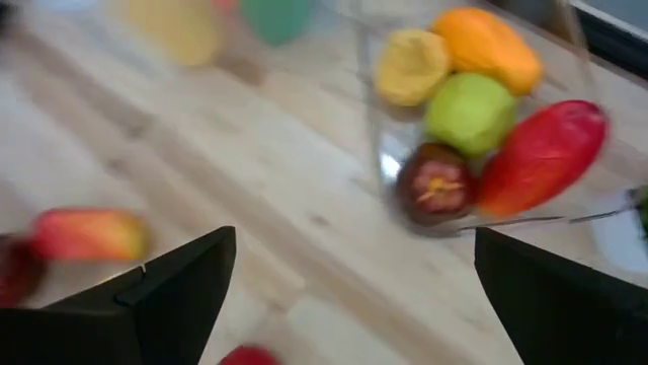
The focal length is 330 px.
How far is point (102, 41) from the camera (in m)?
0.419
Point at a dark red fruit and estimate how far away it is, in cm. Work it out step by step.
Location: (21, 264)
Edge pixels: (22, 240), (22, 300)
Apparent size = 300 - 240 = 60 px
Real size: about 6.3 cm
Distance from the camera = focal length * real size / apparent size = 330 * 6.3 / 60 = 34.6 cm
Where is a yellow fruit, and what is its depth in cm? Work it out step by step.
Location: (412, 69)
Edge pixels: (383, 53), (440, 82)
Apparent size = sqrt((440 - 383)^2 + (82 - 53)^2) = 64 px
Real size: about 6.0 cm
Distance from the camera = focal length * real size / apparent size = 330 * 6.0 / 64 = 30.9 cm
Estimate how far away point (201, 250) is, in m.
0.084
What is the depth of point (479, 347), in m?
0.304
